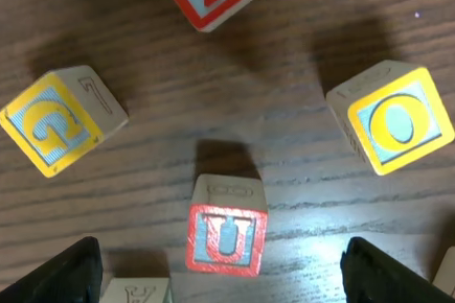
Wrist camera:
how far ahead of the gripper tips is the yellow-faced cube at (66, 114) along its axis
0.042 meters forward.
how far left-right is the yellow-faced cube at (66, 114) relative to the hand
Roughly 0.054 meters left for the yellow-faced cube at (66, 114).
